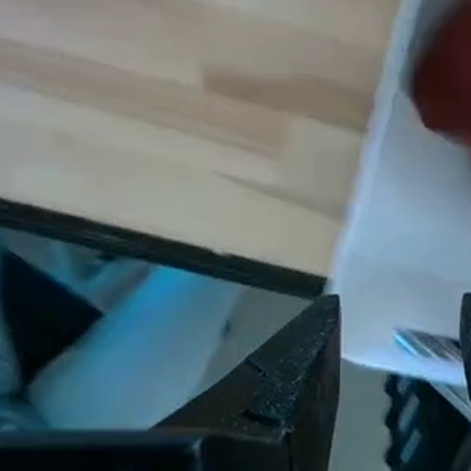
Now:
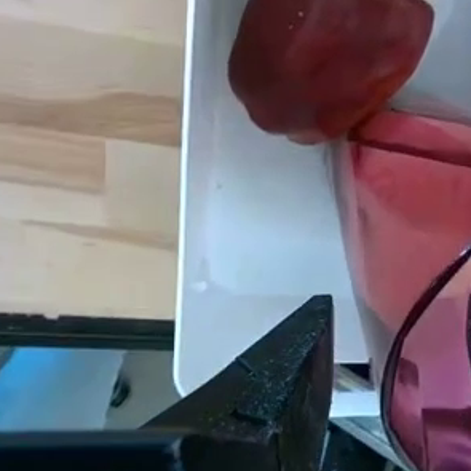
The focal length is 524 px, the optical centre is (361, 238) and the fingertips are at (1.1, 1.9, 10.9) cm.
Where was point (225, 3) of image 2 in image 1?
[418, 16]
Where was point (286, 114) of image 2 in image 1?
[453, 118]
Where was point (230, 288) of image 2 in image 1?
[371, 258]
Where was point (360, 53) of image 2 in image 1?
out of view
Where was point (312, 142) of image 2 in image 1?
out of view
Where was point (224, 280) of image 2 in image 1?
[366, 250]
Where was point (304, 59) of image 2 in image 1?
out of view
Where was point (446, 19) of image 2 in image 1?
out of view
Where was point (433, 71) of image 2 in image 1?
out of view
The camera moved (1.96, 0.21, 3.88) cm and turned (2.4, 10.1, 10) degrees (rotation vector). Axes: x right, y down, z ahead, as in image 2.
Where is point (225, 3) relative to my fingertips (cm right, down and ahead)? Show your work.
In image 1: (418, 16)
Lens distortion: small
Without the rotation = (418, 16) rotated by (-2.4, -10.1, -10) degrees = (289, 42)
Shift in x = 289 - 225 = 64 px
Pixels from centre = 289 - 361 = -72 px
Depth = (focal length * move right - pixels from centre * move ahead) / shift = (524 * 1.96 - (-72) * 3.88) / 64 = (1027.04 - (-279.36)) / 64 = 1306.4 / 64 = 20.4 cm
Right of the camera = (x - centre x) * depth / focal length = (225 - 361) * 20.4 / 524 = -5.3 cm
Down from the camera = (y - centre y) * depth / focal length = (3 - 238) * 20.4 / 524 = -9.1 cm
Offset = (right, down, depth) - fingertips = (-5.3, -9.1, 20.4) - (1.1, 1.9, 10.9) = (-6.4, -11.0, 9.5) cm
Between the fingers? no
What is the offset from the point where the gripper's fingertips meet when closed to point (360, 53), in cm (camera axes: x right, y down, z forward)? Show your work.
In image 1: out of view, so can't triangulate
Estimated depth ~ 17.5 cm
Right of the camera = (x - centre x) * depth / focal length = (360 - 361) * 17.5 / 524 = 0.0 cm
Down from the camera = (y - centre y) * depth / focal length = (53 - 238) * 17.5 / 524 = -6.2 cm
Offset = (right, down, depth) - fingertips = (0.0, -6.2, 17.5) - (1.1, 1.9, 10.9) = (-1.1, -8.1, 6.6) cm
Between the fingers? no
